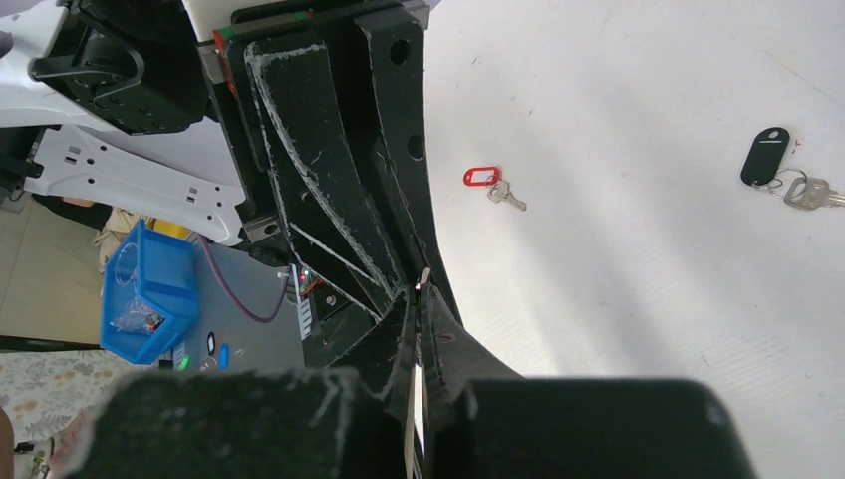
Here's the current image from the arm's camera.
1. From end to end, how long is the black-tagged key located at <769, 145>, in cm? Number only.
5.0
